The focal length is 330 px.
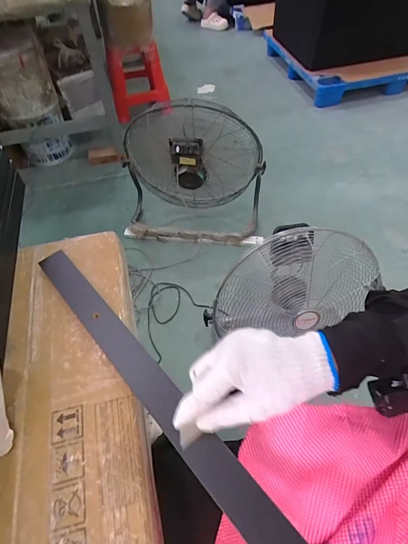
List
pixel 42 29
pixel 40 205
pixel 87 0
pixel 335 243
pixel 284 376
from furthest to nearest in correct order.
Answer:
pixel 42 29 > pixel 40 205 > pixel 87 0 > pixel 335 243 > pixel 284 376

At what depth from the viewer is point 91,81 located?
1.661m

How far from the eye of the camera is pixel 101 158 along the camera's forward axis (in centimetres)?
179.4

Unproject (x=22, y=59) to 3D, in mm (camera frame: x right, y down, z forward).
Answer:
(-714, -837, 1301)

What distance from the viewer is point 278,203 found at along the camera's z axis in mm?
1674

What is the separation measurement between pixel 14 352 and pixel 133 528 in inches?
9.13

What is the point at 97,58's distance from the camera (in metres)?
1.328

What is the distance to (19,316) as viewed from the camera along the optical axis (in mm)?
419

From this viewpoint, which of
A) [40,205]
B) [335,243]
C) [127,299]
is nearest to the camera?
[127,299]

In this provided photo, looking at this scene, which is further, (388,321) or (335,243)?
(335,243)

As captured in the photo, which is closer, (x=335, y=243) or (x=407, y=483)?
(x=407, y=483)

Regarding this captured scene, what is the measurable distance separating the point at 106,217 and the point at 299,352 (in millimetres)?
1486

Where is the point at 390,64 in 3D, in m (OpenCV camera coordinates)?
(1.247, -1.386, 2.208)

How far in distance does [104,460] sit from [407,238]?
155.7cm

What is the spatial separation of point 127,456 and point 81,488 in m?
0.048

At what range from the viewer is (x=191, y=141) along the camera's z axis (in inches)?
44.52

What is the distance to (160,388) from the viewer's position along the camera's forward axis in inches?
13.39

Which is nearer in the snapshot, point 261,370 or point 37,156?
point 261,370

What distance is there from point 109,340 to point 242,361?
17.0 cm

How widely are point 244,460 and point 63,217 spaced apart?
1.503 meters

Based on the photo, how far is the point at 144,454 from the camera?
33.0 centimetres

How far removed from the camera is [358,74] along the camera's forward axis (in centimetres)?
227.1

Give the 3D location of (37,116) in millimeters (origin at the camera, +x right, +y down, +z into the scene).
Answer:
(-758, -709, 1505)
